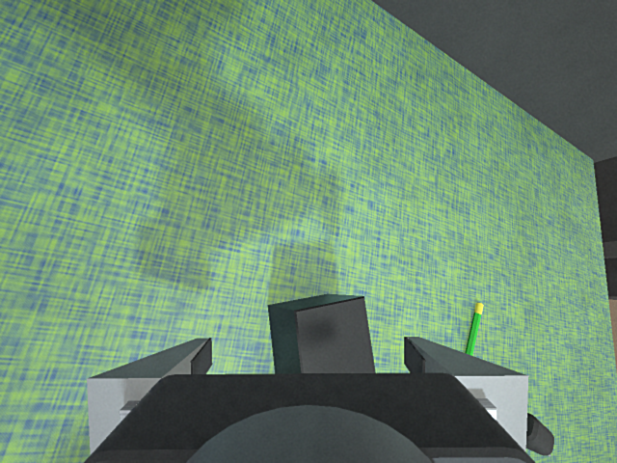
depth reading for pixel [602, 76]: 365 millimeters.
lens-to-pixel [401, 161] distance: 300 millimeters.
depth reading for the charger at [539, 437]: 270 millimeters.
pixel [591, 221] rearward offset from the block at [321, 335]: 307 millimeters.
distance from camera to pixel [224, 71]: 228 millimeters.
camera range to pixel [271, 95]: 243 millimeters.
pixel [140, 348] depth value: 173 millimeters.
true distance pixel [224, 71] to pixel [140, 348]: 210 millimeters.
